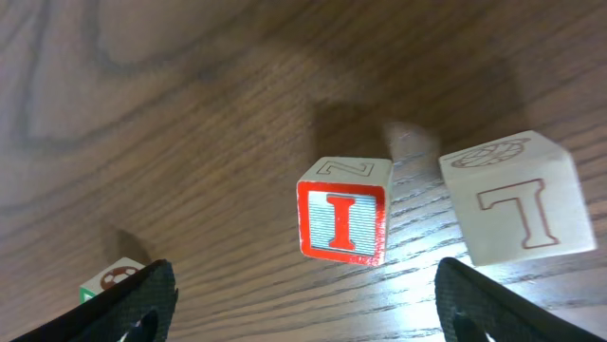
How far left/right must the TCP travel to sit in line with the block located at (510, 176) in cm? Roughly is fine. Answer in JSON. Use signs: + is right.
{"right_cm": 6}
